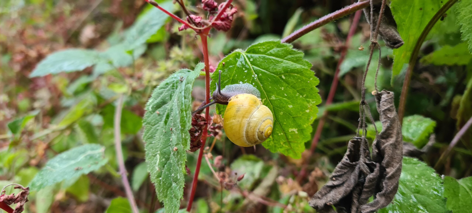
grip width for the broad green leaf located at 276,91 (cm): 4
breadth of the yellow snail shell (cm): 2
